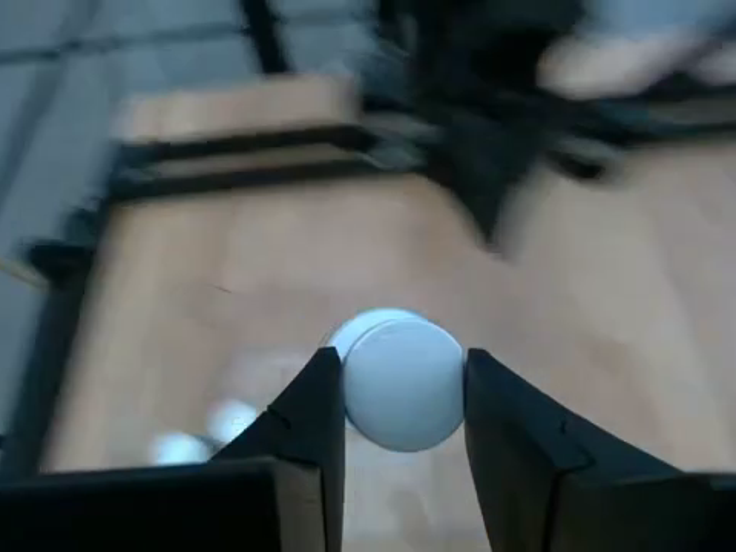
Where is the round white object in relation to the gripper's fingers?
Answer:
It is between the two gripper fingers.
Say the depth of the white cap at (399, 381). [centimeters] Digits only.
Answer:
9.9
Camera-to-point at (164, 26) range in centimeters? Digits only.
Answer:
224.6
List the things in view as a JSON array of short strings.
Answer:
["black gripper fingers", "round white object", "small shiny pale objects", "light wooden surface", "black frame or equipment", "grey floor"]
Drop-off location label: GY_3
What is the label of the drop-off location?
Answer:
GY_3
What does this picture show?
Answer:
A blurry view of a black two-fingered gripper above a light wooden surface, with a round white object between its fingers and dark equipment in the background.
